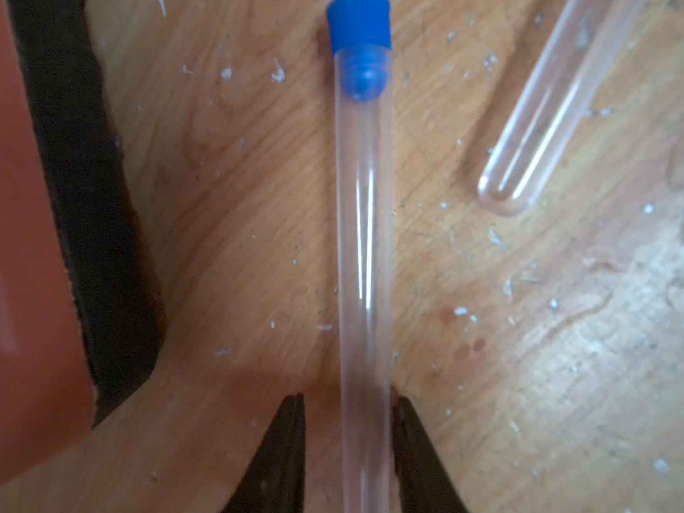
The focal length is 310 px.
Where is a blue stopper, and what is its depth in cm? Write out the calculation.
Pixel: (357, 13)
Edges: (332, 47), (391, 45)
Span in the image = √((391 - 332)² + (47 - 45)²) = 59 px
Physical span ≈ 1.5 cm
Depth = focal length · physical span / span in the image = 310 · 1.5 / 59 = 7.9 cm
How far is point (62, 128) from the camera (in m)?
0.088
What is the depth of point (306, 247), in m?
0.098
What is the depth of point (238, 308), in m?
0.106
